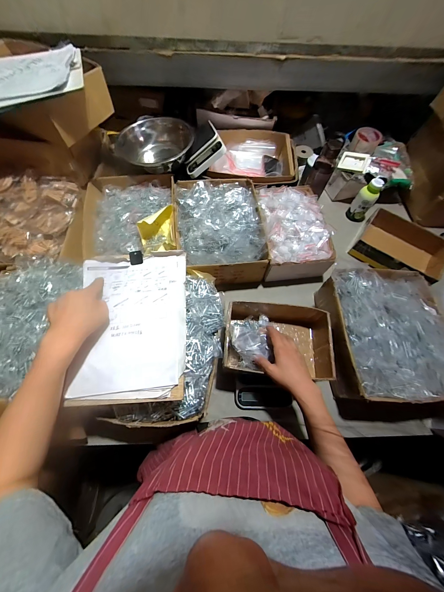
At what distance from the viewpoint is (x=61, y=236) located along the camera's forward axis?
0.62 metres

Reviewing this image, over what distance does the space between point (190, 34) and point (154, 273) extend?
2.080 ft

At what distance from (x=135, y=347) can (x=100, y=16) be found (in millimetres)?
822

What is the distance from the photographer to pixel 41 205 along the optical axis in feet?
2.00

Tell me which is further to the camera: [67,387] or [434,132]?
[434,132]

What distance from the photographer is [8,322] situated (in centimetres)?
49.0

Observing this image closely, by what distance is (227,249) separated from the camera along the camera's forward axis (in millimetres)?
658

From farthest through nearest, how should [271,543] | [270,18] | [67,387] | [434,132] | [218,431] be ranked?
[434,132] → [270,18] → [67,387] → [218,431] → [271,543]

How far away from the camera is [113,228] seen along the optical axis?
0.70 meters

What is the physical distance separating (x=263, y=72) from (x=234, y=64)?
0.09m

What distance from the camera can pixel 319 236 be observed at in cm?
65.1

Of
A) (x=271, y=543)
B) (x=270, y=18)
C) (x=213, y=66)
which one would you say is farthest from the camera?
(x=213, y=66)

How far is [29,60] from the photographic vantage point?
564mm

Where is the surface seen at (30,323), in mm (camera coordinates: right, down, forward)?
(-413, 60, 494)

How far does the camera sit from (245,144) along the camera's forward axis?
855 mm

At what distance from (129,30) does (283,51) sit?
1.341ft

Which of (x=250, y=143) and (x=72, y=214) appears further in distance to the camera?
(x=250, y=143)

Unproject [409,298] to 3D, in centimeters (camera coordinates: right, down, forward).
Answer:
(44.7, 0.7, 54.5)

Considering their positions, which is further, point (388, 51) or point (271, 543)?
point (388, 51)

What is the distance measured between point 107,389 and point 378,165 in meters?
0.99

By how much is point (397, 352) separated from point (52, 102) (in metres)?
0.96

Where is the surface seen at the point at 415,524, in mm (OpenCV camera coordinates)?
(417, 491, 492)

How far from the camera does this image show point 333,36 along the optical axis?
0.58m
